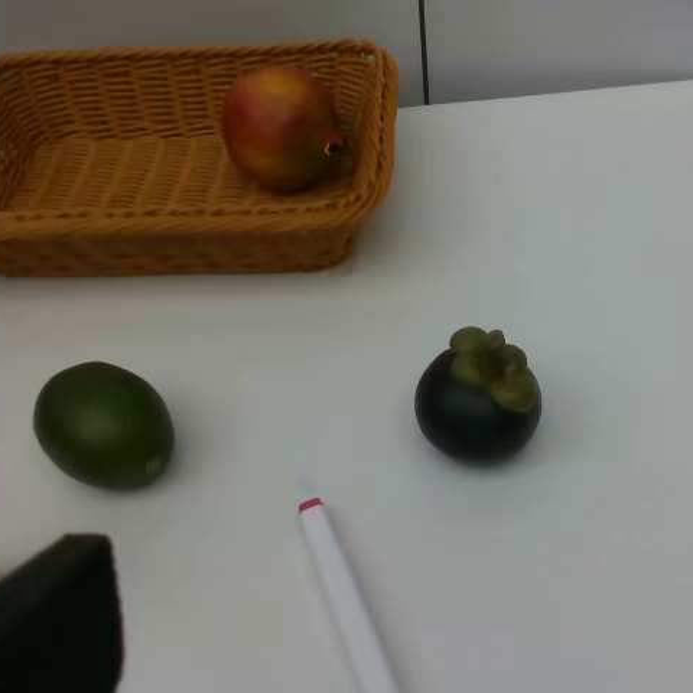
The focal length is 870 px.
Which side of the image has the lime at (101, 422) in it, right or left? left
Pulling the lime at (101, 422) to centre it in the picture: is the trailing edge its right or left side? left
